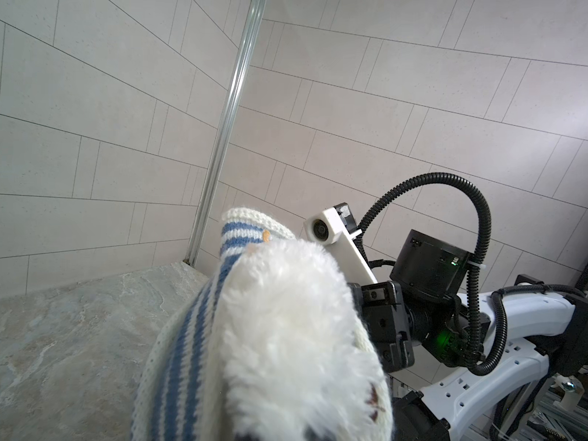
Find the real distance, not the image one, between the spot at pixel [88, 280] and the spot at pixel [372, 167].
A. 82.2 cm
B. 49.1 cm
A
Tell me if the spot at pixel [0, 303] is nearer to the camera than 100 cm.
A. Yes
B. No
A
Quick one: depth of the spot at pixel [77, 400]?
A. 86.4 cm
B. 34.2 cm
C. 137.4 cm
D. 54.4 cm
B
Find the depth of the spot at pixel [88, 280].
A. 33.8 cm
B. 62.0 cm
B
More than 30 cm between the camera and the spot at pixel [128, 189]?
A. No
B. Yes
B
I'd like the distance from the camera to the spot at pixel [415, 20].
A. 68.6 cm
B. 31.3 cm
A
